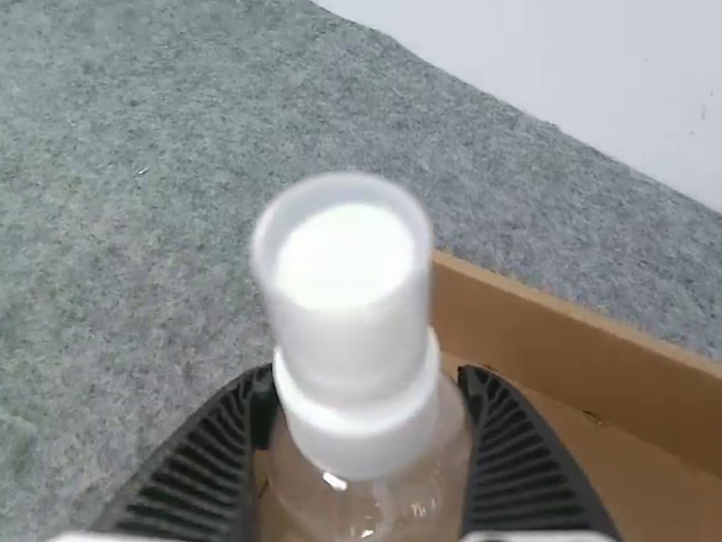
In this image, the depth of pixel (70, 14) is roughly 30.2 cm.
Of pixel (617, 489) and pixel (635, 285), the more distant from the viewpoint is pixel (635, 285).
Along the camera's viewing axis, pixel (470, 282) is 17.7 cm out.
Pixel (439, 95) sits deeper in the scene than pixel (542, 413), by 9.0 cm.
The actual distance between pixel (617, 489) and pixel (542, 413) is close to 3.4 cm.
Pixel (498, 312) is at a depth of 18.2 cm.
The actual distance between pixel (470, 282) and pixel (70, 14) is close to 26.8 cm.
